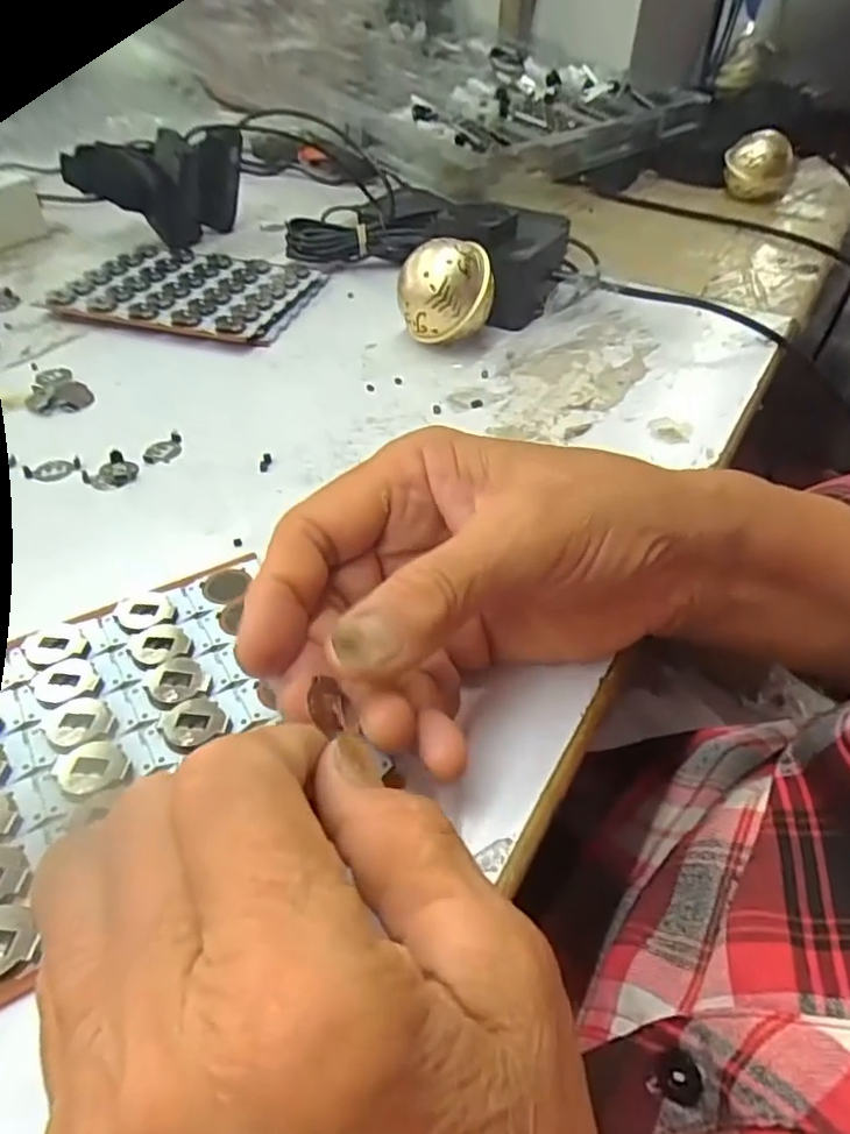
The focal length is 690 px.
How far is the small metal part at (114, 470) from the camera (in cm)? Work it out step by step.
Opposite edges: (94, 488), (132, 461)
True size ≈ 2.1 cm
Size in the image = √((132 − 94)² + (488 − 461)²) = 47 px
Distance = focal length × true size / size in the image = 690 × 2.1 / 47 = 30.8 cm
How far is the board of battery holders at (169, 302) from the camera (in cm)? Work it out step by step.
Opposite edges: (45, 305), (327, 275)
True size ≈ 18.5 cm
Size in the image = √((327 − 45)² + (305 − 275)²) = 284 px
Distance = focal length × true size / size in the image = 690 × 18.5 / 284 = 44.9 cm
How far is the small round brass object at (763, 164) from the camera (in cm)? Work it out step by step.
Opposite edges: (759, 129), (759, 202)
True size ≈ 6.6 cm
Size in the image = 202 − 129 = 73 px
Distance = focal length × true size / size in the image = 690 × 6.6 / 73 = 62.4 cm
